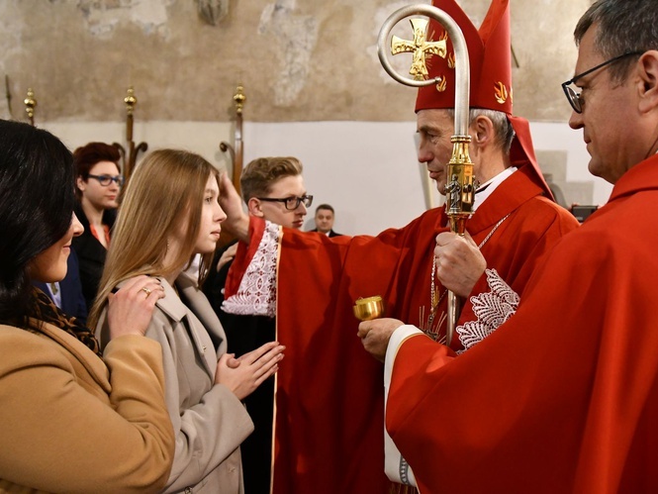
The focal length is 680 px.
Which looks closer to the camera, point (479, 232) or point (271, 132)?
point (479, 232)

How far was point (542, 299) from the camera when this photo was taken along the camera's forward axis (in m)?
1.14

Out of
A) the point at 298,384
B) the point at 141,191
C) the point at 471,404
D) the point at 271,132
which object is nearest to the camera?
the point at 471,404

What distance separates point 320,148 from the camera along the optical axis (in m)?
7.38

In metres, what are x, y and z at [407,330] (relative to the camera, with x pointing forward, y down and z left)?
(1.62, 0.20, -0.19)

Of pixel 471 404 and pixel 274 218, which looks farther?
pixel 274 218

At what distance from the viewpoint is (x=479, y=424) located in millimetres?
1177

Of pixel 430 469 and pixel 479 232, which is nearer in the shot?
pixel 430 469

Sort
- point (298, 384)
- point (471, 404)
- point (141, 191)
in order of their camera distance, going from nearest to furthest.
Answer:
1. point (471, 404)
2. point (141, 191)
3. point (298, 384)

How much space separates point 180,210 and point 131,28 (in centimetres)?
629

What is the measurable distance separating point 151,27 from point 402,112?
115 inches

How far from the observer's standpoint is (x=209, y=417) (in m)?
1.79

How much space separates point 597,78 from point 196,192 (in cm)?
116

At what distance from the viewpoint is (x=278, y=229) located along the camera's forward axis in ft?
8.27

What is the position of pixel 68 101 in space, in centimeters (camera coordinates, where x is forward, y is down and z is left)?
(764, -163, 291)

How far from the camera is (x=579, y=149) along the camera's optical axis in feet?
23.0

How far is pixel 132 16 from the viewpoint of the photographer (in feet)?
24.8

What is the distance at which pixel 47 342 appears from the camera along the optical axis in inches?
46.3

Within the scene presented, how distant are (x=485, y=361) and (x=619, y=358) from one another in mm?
229

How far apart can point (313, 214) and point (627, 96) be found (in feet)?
20.2

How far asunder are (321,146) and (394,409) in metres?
6.21

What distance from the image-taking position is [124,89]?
7.57 meters

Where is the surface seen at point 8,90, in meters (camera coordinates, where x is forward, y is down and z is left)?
(7.73, -1.77, 3.62)
